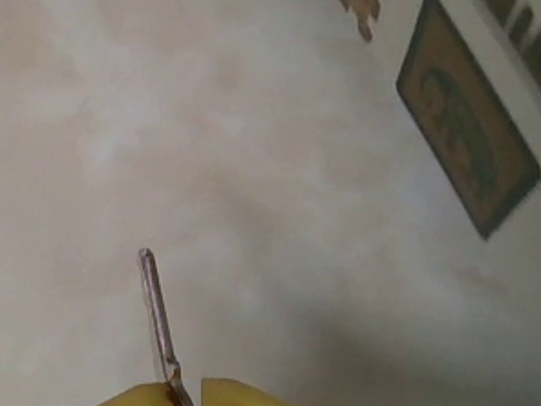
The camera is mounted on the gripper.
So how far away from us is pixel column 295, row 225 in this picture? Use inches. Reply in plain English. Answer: Pixel column 295, row 225 appears at a camera distance of 5.2 inches.
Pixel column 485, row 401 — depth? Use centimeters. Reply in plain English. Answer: The estimated depth of pixel column 485, row 401 from the camera is 12.4 centimeters.
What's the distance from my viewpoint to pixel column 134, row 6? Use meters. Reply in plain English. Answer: The range from the camera to pixel column 134, row 6 is 0.146 meters.
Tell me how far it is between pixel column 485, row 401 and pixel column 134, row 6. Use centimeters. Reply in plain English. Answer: The direct distance between pixel column 485, row 401 and pixel column 134, row 6 works out to 9.8 centimeters.
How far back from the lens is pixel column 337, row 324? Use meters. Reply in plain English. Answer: The distance between the lens and pixel column 337, row 324 is 0.128 meters.
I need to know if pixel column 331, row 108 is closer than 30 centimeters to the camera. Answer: Yes
